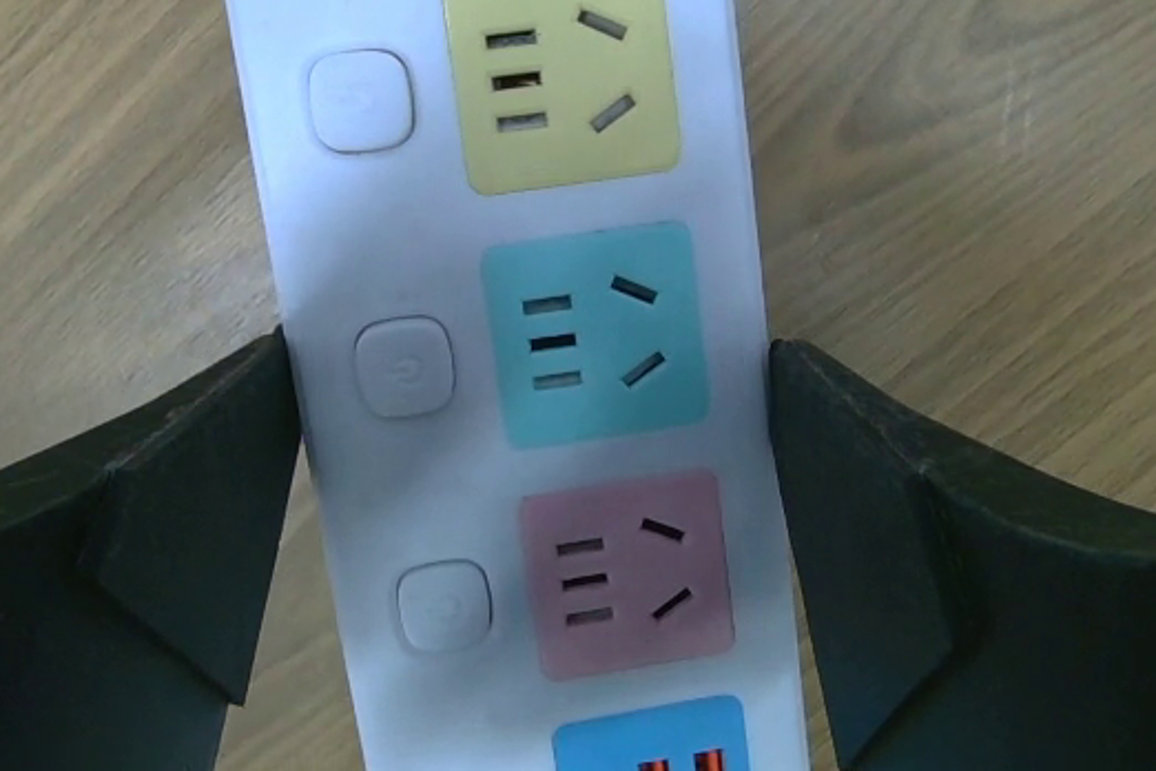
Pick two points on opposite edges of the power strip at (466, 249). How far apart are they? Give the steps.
True span ≈ 7.2 cm
Edge pixels: (276, 269), (754, 220)
Apparent span = √((754 - 276)² + (269 - 220)²) = 481 px
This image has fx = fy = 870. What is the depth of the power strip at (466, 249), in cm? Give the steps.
Depth = focal length · true span / apparent span = 870 · 7.2 / 481 = 13.0 cm
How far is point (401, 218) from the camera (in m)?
0.13
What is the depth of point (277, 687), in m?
0.18
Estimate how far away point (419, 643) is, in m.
0.13
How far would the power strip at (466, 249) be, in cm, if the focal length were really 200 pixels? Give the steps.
Depth = focal length · true span / apparent span = 200 · 7.2 / 481 = 3.0 cm
